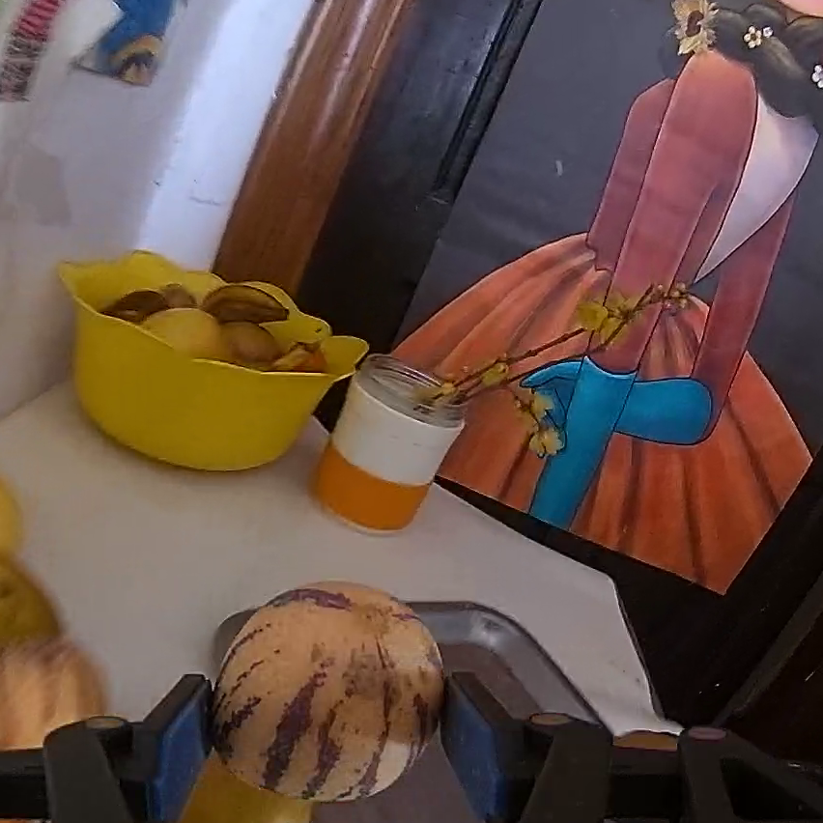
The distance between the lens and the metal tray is 40.5 cm.
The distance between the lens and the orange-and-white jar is 45.1 cm.
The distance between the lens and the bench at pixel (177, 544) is 38.7 cm.
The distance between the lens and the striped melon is 12.9 cm.
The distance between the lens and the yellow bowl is 39.2 cm.
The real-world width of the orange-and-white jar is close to 7.3 cm.
